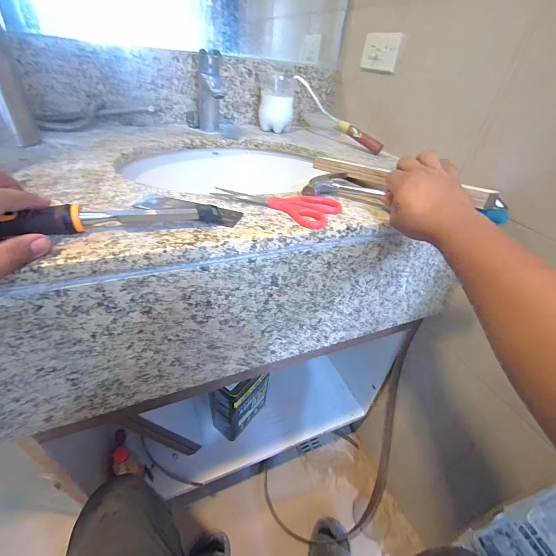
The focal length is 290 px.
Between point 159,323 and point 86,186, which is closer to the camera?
point 159,323

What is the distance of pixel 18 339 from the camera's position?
0.962 feet

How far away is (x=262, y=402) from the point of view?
0.92 metres

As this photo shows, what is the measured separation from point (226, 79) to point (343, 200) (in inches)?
20.52

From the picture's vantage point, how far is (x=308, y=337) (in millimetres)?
499

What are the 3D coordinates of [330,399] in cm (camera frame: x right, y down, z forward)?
(17.3, 40.1, 96.6)

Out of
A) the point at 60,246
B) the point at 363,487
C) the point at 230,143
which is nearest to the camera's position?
the point at 60,246

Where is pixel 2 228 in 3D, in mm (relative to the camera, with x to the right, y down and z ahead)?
(-249, -45, 265)

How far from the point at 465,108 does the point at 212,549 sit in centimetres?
116.1

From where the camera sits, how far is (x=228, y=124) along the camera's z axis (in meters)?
0.79

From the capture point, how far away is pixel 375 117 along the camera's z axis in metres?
0.78

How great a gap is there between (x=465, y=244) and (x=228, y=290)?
0.26 m

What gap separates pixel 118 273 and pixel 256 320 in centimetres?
19.2

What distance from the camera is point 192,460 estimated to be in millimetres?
811

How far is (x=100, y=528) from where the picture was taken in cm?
43.2

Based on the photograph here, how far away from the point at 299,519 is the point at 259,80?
1.22 metres

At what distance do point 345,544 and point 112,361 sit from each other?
83.5 cm

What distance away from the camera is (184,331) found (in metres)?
0.38

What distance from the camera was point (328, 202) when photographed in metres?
0.41

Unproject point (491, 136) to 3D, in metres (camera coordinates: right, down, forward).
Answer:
(0.380, -0.252, 0.519)

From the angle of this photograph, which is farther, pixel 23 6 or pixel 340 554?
pixel 340 554

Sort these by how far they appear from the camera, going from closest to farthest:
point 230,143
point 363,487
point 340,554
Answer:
point 230,143 < point 340,554 < point 363,487

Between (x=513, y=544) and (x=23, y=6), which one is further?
(x=23, y=6)
